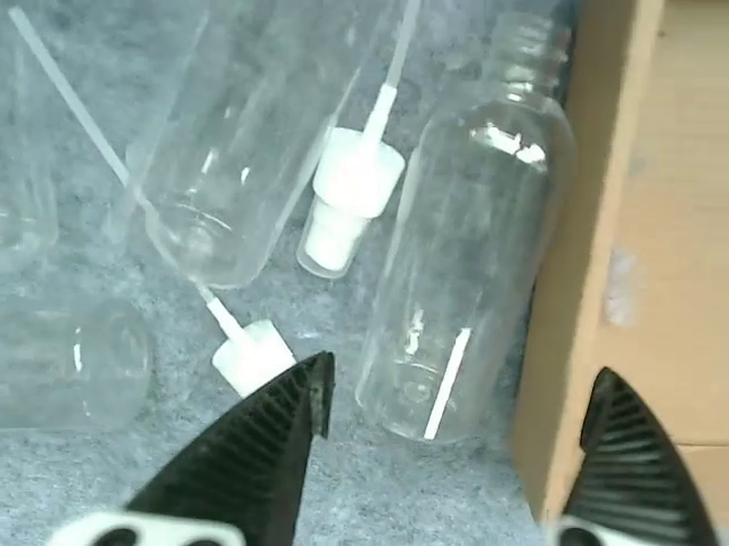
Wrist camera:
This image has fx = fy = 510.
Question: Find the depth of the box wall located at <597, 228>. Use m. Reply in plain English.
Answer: The box wall located at <597, 228> is at a depth of 0.126 m.

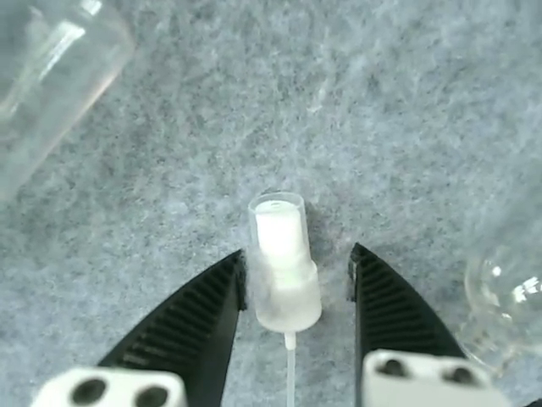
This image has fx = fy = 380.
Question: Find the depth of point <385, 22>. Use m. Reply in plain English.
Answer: Point <385, 22> is at a depth of 0.102 m.

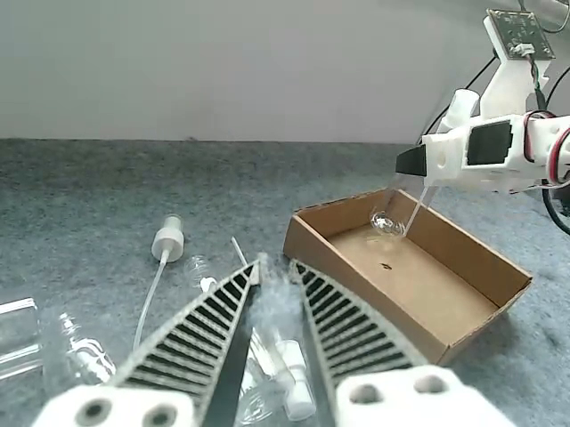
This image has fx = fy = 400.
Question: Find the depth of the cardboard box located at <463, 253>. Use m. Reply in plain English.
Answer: The cardboard box located at <463, 253> is at a depth of 0.385 m.

